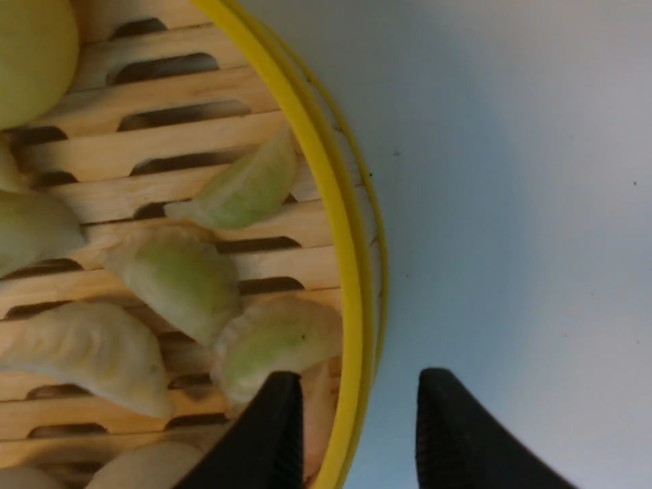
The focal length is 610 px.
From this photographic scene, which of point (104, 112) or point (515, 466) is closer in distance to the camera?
point (515, 466)

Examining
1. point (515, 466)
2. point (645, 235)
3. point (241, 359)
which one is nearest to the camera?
point (515, 466)

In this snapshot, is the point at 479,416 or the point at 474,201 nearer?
the point at 479,416

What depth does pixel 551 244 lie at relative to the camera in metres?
0.206

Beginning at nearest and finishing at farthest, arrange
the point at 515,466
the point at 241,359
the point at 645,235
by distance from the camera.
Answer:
1. the point at 515,466
2. the point at 241,359
3. the point at 645,235

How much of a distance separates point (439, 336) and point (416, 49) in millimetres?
98

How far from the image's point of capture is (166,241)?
7.38 inches

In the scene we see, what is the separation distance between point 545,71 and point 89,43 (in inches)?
5.69

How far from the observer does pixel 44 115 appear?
199 millimetres

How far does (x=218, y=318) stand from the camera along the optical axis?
0.186m

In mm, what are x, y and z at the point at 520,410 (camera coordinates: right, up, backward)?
(68, -58, -215)

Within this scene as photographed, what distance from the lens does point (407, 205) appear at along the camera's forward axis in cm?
21.2

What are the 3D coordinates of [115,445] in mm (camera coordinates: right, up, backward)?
(-71, -68, -208)

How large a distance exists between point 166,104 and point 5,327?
9.2cm

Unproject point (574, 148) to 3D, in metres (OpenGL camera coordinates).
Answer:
(0.081, 0.031, -0.202)

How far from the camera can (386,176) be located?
8.33 inches

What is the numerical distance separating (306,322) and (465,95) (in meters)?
0.092

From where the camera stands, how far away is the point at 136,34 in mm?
195

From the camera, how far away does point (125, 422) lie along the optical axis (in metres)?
0.205

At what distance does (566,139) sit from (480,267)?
50mm

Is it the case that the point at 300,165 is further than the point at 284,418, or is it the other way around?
the point at 300,165

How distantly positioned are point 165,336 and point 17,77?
3.40 inches

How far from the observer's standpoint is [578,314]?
208 millimetres
